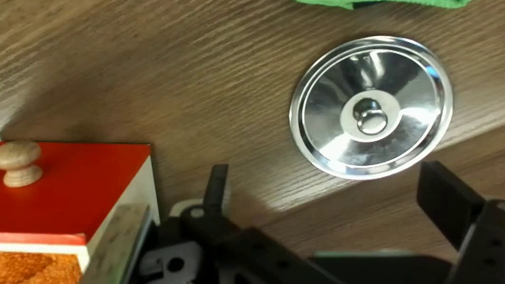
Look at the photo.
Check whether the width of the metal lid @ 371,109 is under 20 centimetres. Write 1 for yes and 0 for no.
1
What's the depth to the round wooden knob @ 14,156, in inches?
8 inches
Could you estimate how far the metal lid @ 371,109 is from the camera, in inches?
8 inches
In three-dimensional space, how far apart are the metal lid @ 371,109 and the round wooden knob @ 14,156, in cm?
21 centimetres
